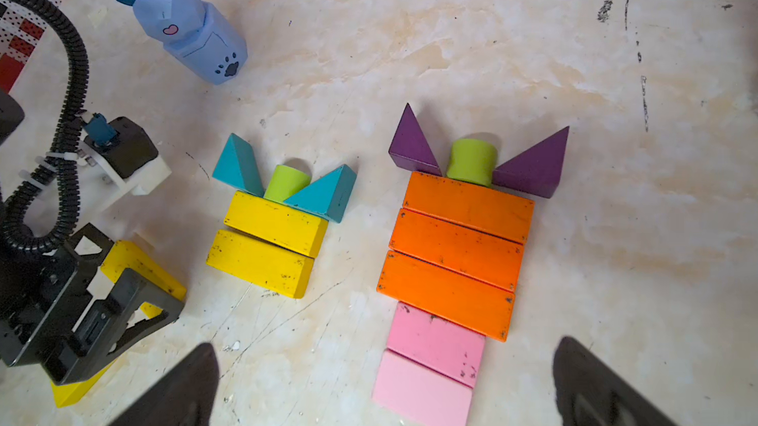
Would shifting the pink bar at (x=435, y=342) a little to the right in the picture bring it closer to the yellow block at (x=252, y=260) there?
no
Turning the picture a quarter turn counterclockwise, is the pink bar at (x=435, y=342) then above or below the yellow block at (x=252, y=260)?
above
